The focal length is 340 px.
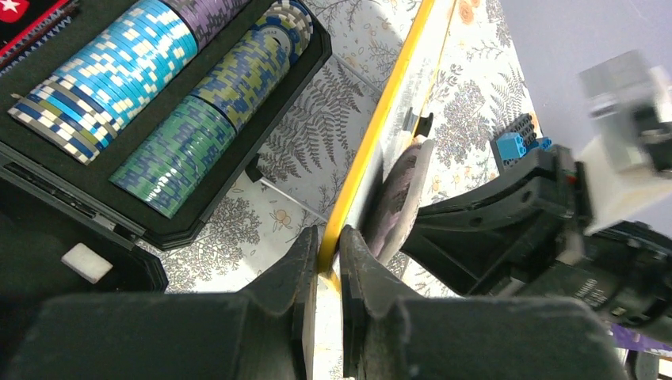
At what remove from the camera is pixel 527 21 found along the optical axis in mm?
598

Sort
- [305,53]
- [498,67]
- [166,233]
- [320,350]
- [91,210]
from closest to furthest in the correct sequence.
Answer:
[91,210] → [166,233] → [305,53] → [320,350] → [498,67]

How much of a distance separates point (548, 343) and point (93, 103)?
208 millimetres

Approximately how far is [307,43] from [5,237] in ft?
0.72

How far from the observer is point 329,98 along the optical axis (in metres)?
0.34

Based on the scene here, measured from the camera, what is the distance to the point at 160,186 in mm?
191

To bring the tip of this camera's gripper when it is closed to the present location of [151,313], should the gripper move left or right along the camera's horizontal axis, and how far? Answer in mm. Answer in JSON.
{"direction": "left", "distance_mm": 16}

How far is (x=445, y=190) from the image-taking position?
449mm

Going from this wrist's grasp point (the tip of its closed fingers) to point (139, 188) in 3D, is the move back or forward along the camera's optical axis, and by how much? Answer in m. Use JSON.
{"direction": "forward", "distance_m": 0.035}

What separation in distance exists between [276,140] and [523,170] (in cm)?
19.9

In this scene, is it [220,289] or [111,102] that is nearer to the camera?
[111,102]

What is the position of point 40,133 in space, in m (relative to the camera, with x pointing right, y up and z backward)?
(-0.145, 0.029, -0.164)

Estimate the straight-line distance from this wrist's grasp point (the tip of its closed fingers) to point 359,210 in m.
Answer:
0.02

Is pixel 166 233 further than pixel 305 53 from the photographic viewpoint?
No

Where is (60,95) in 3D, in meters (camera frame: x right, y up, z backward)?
(-0.135, 0.048, -0.164)

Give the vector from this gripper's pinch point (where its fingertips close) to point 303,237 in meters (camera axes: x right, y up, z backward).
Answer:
(-0.011, 0.002, 0.017)

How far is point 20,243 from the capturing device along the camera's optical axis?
0.16 m

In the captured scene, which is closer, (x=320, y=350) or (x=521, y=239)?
(x=521, y=239)

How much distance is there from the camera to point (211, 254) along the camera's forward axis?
0.27 meters

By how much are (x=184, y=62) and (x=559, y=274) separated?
0.806 ft

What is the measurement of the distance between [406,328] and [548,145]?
647mm

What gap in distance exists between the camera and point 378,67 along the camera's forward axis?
0.39m

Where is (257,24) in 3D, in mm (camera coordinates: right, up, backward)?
(-58, 122, -242)

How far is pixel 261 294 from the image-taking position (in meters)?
0.08

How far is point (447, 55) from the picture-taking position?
1.515 ft

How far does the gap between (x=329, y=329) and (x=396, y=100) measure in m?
0.25

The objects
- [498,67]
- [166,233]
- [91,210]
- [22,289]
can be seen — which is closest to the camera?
[22,289]
